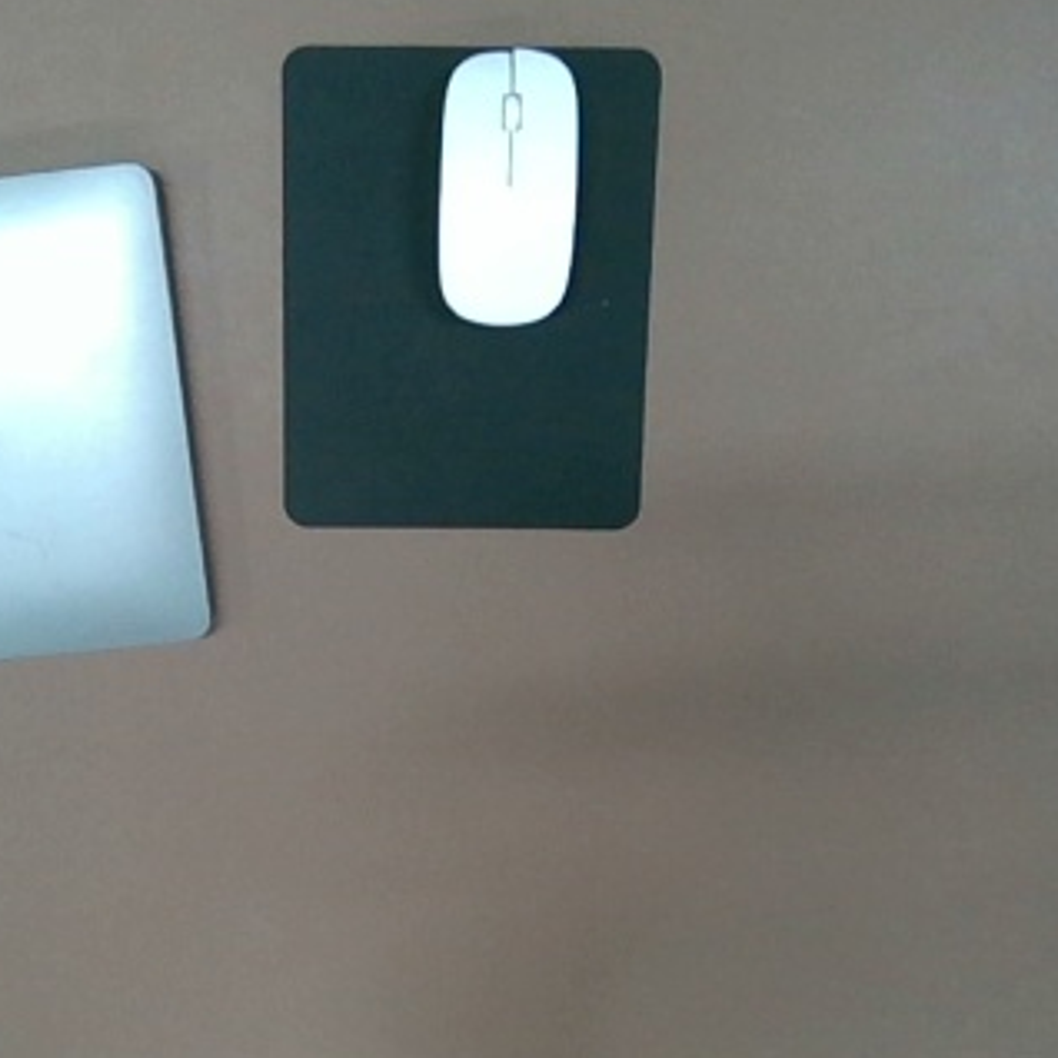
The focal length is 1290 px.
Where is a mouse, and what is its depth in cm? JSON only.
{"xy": [504, 207], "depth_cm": 55.1}
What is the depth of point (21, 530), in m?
0.595
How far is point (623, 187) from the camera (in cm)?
57.0
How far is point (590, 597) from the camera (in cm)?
61.2
